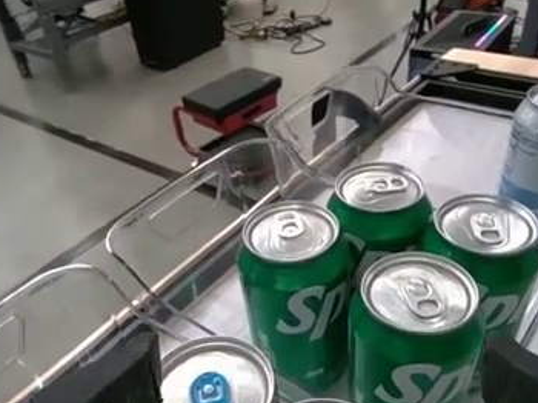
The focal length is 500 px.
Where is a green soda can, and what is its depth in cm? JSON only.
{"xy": [483, 231], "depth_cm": 26.1}
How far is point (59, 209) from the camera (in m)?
2.176
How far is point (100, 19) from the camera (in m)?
3.478
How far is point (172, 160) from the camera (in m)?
2.393
